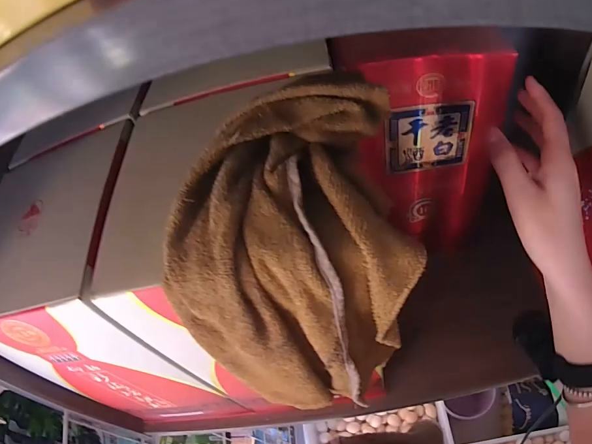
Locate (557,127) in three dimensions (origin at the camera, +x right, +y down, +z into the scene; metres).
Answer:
(0.175, -0.071, 0.230)

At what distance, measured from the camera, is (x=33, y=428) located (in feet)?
1.236

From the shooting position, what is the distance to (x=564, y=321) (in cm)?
23.1

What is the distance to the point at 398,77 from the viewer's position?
0.263m

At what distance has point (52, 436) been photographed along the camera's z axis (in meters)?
0.375

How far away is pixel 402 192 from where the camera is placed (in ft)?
1.163

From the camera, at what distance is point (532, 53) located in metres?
0.341

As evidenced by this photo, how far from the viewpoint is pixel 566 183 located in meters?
0.217

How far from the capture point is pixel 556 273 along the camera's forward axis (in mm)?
221

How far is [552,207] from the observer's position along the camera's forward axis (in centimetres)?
21.6
